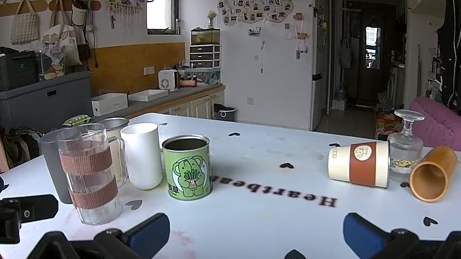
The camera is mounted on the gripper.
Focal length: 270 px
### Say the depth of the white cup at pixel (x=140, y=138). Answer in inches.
14.4in.

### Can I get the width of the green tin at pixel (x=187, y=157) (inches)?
2.5in.

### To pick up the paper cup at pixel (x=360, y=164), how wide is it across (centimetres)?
6.4cm.

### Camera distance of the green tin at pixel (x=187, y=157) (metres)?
0.357m.

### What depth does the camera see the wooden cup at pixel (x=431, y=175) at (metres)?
0.388m.

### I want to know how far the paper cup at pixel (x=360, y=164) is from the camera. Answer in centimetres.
39.0cm.

